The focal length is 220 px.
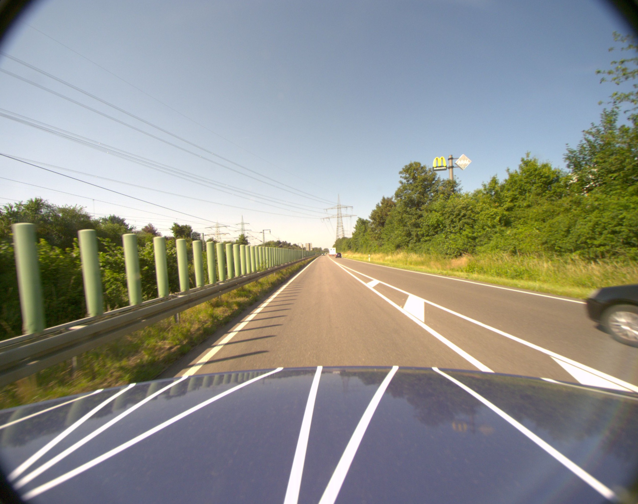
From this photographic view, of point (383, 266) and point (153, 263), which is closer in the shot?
point (153, 263)

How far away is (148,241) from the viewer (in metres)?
41.2

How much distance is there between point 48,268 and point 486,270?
57.4ft

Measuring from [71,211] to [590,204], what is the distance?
168 ft

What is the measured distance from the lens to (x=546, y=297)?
24.3 ft

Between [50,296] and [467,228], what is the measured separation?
21.0 metres

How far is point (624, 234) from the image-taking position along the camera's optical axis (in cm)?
810

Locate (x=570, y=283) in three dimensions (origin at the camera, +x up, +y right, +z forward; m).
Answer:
(-1.13, 9.68, 8.66)

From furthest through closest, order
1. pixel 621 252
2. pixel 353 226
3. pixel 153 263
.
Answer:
pixel 353 226
pixel 621 252
pixel 153 263

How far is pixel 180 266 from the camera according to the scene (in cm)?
504

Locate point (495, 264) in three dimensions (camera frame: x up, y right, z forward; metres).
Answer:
(-0.60, 10.09, 12.90)

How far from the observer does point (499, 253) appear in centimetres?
1385

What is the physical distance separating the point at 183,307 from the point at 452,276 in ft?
44.2

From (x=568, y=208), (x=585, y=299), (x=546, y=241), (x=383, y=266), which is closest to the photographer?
(x=585, y=299)

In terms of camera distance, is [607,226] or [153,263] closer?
[153,263]

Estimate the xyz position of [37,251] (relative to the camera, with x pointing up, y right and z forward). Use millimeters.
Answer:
(77, -6621, 5236)

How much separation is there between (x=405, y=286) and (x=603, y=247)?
7.80 meters

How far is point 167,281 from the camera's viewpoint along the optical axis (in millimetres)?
7730

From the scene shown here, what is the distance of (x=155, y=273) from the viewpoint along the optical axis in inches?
172

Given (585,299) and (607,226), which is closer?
(585,299)

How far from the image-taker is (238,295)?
8.39m

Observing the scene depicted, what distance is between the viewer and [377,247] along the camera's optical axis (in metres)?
44.2

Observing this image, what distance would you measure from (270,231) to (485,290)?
42.8m
